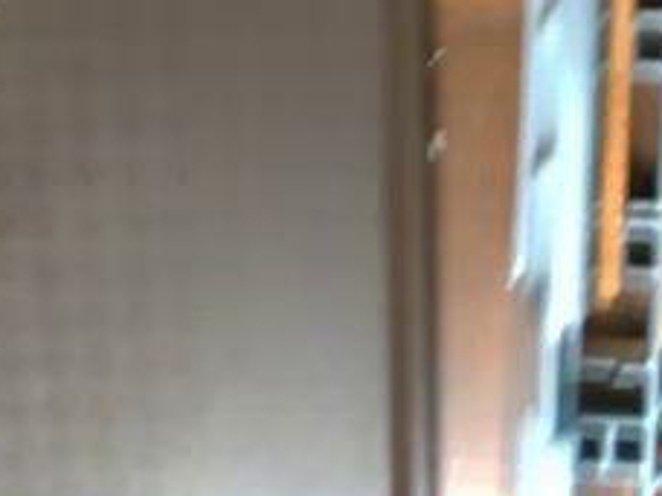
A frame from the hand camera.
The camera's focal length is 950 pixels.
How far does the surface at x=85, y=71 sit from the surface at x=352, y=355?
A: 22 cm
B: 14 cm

B

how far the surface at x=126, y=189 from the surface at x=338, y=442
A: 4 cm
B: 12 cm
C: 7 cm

B

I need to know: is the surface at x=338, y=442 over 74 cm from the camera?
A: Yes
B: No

B

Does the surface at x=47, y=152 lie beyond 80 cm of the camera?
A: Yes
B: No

B

